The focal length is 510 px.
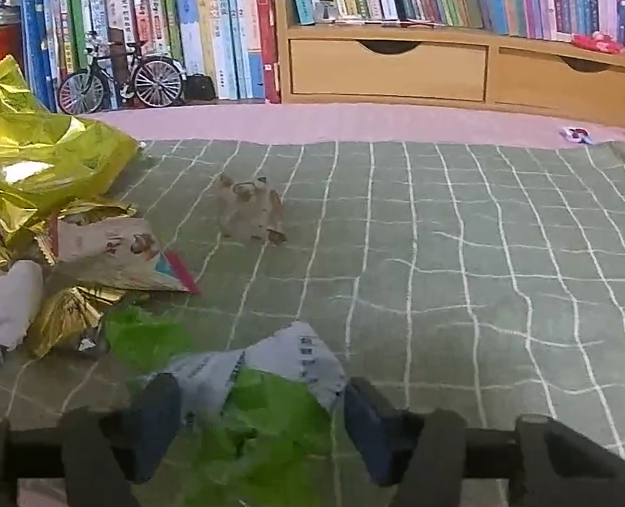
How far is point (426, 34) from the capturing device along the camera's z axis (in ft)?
1.79

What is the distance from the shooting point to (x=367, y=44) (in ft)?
1.84

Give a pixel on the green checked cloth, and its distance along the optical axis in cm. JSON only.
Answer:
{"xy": [514, 270], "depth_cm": 27.3}

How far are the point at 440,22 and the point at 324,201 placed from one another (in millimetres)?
388

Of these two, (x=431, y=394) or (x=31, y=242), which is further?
(x=31, y=242)

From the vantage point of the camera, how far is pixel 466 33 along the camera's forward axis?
21.21 inches

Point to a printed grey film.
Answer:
(294, 359)

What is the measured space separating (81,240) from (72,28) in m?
0.49

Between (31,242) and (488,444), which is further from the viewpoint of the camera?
(31,242)

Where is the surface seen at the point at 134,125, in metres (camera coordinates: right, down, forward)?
(-0.198, -0.146, 0.541)

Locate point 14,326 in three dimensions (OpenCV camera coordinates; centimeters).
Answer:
(-13.8, 3.4, 20.7)

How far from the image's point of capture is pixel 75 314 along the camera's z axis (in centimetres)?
22.0

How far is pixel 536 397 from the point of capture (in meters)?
0.19

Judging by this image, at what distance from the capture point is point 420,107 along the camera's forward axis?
0.56m

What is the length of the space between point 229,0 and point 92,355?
1.686 feet

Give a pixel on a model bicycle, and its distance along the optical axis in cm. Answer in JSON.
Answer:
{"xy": [123, 78], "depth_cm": 62.0}

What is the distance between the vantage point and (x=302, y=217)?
0.33m

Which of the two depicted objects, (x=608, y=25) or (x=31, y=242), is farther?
(x=608, y=25)

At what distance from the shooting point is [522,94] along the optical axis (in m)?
0.55

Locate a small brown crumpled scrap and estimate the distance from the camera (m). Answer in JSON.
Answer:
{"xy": [250, 208], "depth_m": 0.311}

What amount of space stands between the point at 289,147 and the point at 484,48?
28.4 cm

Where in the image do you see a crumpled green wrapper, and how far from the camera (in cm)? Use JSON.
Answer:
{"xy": [267, 441], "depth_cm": 12.3}
